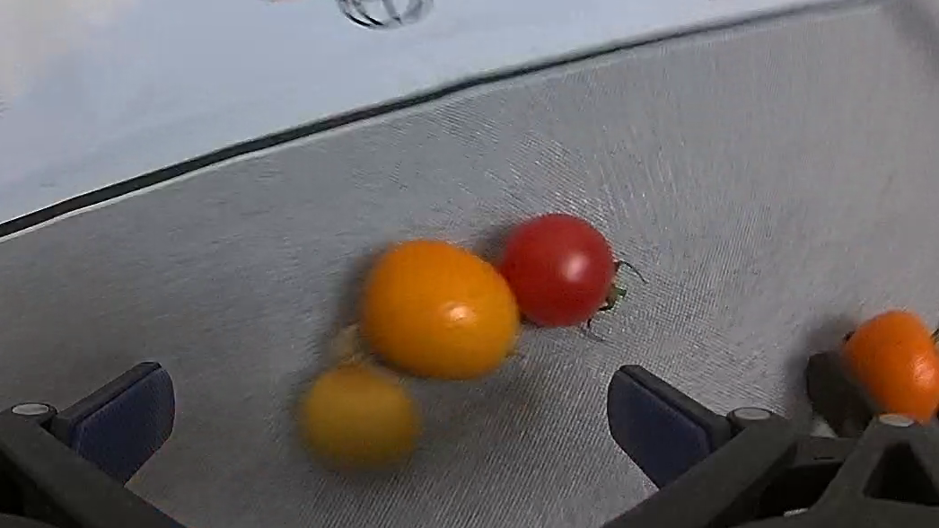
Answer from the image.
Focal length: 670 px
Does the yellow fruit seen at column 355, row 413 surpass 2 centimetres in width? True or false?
True

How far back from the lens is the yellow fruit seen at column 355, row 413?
~16.1 centimetres

